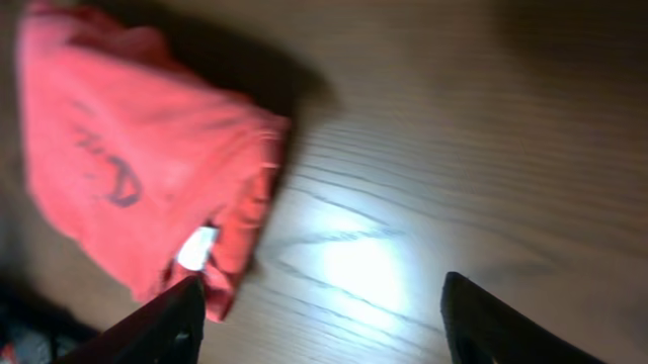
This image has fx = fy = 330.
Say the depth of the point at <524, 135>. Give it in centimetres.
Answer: 17.9 centimetres.
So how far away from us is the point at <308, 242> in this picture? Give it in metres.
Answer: 0.241 metres.
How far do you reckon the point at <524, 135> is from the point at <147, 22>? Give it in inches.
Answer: 10.6 inches.
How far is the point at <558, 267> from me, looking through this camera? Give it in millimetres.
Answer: 189 millimetres.
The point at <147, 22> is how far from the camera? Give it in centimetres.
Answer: 24.5 centimetres.
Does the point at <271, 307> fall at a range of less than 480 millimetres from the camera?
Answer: Yes.
